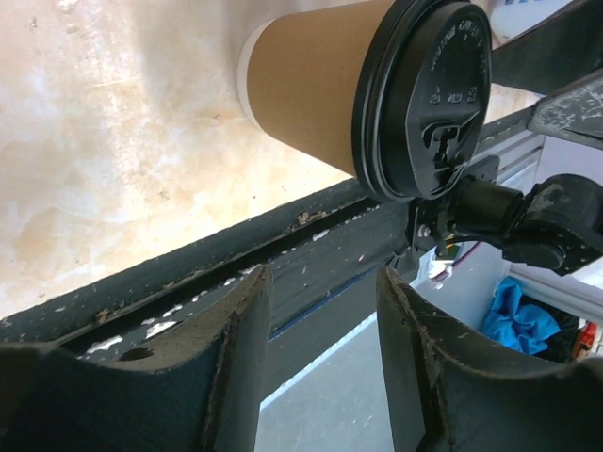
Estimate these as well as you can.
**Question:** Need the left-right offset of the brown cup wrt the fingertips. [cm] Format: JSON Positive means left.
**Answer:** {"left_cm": 0.8}

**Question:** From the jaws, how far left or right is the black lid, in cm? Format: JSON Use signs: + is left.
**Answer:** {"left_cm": -3.6}

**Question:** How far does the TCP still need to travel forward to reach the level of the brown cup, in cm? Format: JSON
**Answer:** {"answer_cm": 8.7}

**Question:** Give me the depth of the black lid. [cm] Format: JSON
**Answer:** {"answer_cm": 14.8}

